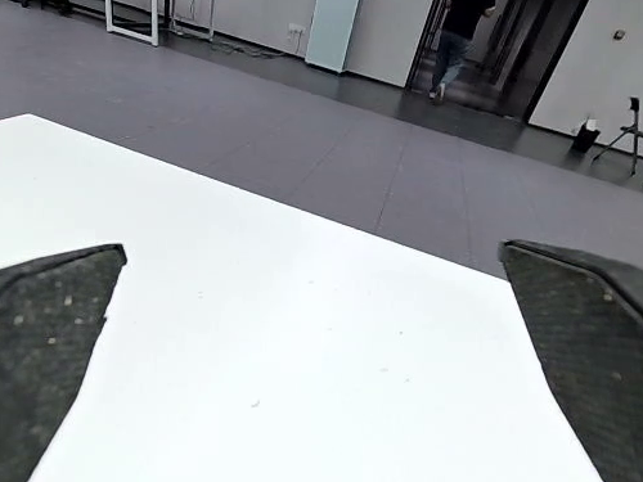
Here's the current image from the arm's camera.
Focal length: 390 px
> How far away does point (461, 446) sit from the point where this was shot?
25.3 cm
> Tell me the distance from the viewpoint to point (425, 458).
24.1 cm
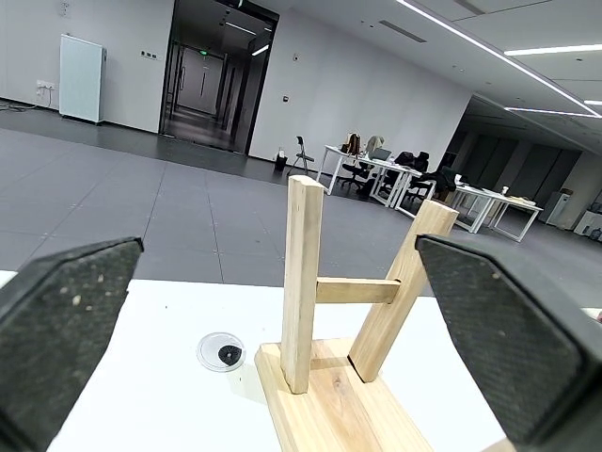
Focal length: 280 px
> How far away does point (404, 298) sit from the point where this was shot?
30.7 cm
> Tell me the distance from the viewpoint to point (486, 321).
6.5 cm
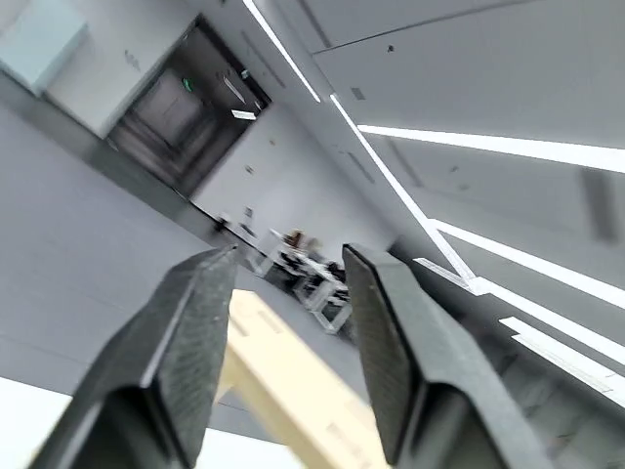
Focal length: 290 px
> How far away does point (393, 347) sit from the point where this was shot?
6.9 cm
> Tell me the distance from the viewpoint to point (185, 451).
6.9 cm
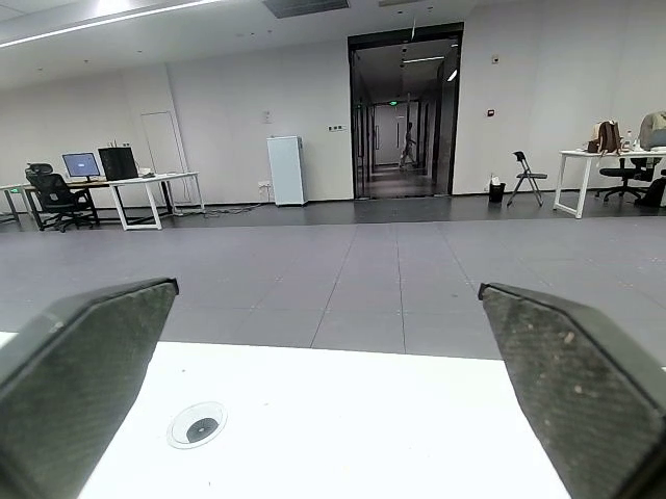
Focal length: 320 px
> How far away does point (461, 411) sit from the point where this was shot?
31.1 cm
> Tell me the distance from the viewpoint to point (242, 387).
35.5 cm
